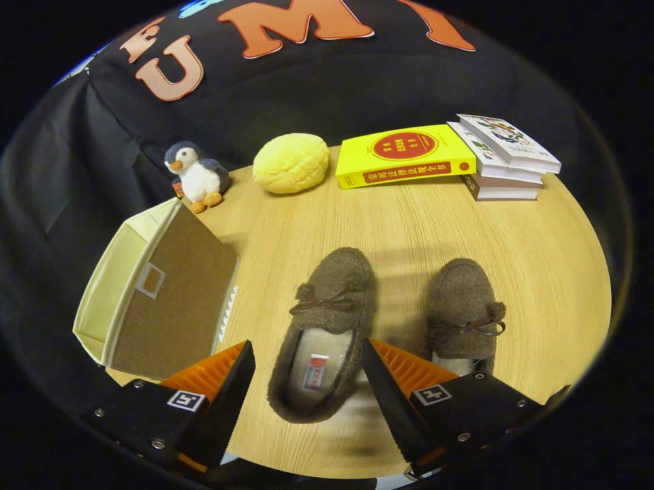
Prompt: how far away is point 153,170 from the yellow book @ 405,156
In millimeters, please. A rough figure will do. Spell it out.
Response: Nine hundred ninety millimetres.

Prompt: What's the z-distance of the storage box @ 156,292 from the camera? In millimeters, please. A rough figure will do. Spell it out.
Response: Two hundred four millimetres.

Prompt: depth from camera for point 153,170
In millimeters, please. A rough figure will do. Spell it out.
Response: Seven hundred twenty millimetres.

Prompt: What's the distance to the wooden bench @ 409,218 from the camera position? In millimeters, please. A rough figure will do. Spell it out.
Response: Three hundred forty-five millimetres.

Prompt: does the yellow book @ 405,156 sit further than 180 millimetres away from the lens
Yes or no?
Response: Yes.

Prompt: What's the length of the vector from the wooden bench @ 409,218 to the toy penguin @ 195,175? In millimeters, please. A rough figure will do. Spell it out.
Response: Five hundred twelve millimetres.

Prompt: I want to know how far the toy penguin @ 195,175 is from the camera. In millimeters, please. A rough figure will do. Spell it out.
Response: Four hundred eighty-two millimetres.

